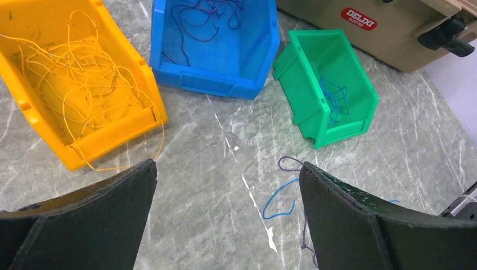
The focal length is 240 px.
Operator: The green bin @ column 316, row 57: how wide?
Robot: 13.1cm
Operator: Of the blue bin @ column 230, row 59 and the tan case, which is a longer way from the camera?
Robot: the tan case
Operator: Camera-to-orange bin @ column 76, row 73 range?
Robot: 31.3cm
